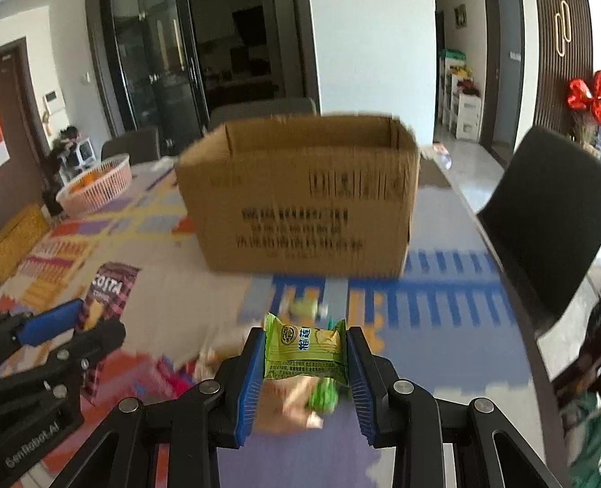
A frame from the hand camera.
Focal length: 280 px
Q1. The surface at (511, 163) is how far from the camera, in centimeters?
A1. about 58.5 centimeters

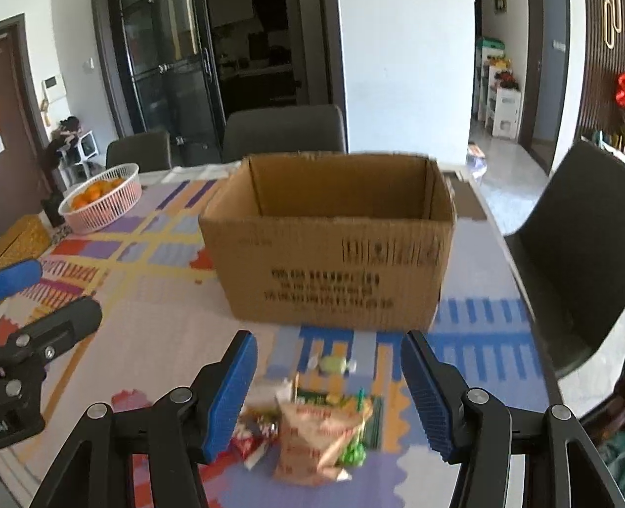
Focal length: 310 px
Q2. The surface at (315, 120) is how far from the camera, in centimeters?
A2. about 78.4 centimeters

